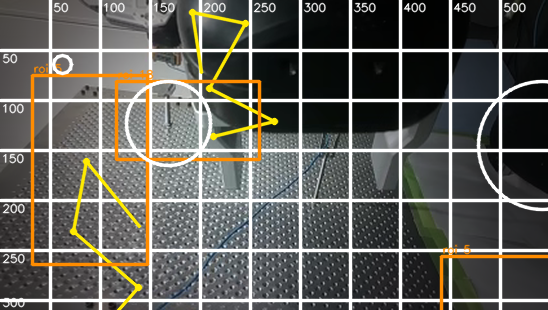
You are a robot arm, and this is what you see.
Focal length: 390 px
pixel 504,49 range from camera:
142.3 centimetres.
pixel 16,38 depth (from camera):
142.6 centimetres.
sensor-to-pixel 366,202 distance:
80.3 centimetres.
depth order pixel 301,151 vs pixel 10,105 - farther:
Pixel 10,105.
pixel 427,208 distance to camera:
81.6 centimetres.
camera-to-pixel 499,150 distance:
106.0 centimetres.
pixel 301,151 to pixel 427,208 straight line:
30.4 centimetres.
